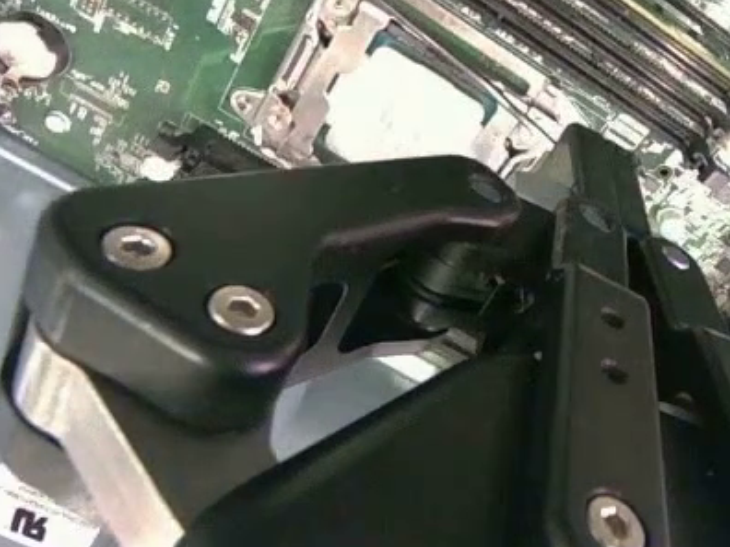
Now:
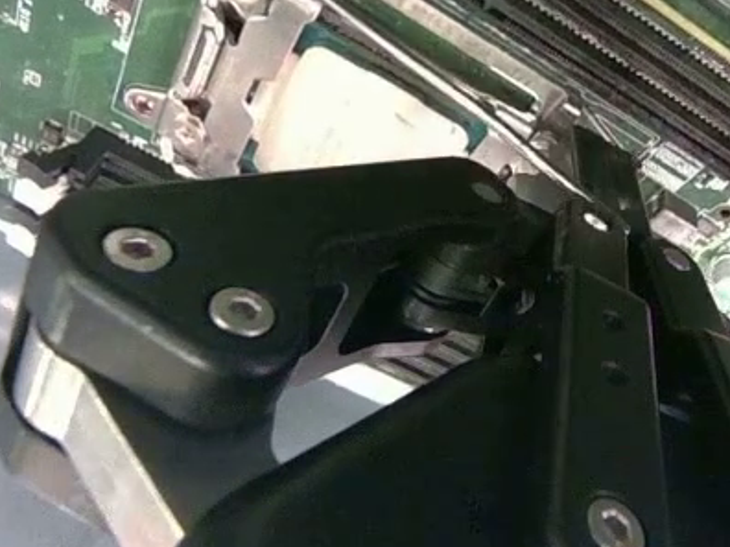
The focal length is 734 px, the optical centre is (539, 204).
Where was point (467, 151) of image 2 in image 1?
[481, 127]
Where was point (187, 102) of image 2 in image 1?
[281, 95]
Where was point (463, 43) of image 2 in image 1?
[482, 46]
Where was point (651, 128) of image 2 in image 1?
[609, 103]
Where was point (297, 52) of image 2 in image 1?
[368, 53]
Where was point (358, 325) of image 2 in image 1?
on the gripper
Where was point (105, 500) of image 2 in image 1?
on the gripper
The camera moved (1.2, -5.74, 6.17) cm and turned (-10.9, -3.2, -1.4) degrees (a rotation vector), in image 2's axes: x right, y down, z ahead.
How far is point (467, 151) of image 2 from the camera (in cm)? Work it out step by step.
In image 1: (481, 127)
Lens distortion: small
Without the rotation = (481, 127) rotated by (10.9, 3.2, 1.4) degrees = (524, -19)
Parallax in y = -19 - 151 = -170 px
Pixels from centre = -19 - 204 = -223 px
Depth = (focal length * move down - pixels from centre * move ahead) / parallax = (734 * (-5.74) - (-223) * 6.17) / (-170) = (-4213.16 - (-1375.91)) / (-170) = -2837.25 / (-170) = 16.7 cm
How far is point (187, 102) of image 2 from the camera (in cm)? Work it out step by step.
In image 1: (281, 95)
Lens distortion: small
Without the rotation = (281, 95) rotated by (10.9, 3.2, 1.4) degrees = (320, -56)
Parallax in y = -56 - 102 = -158 px
Pixels from centre = -56 - 204 = -260 px
Depth = (focal length * move down - pixels from centre * move ahead) / parallax = (734 * (-5.74) - (-260) * 6.17) / (-158) = (-4213.16 - (-1604.2)) / (-158) = -2608.96 / (-158) = 16.5 cm
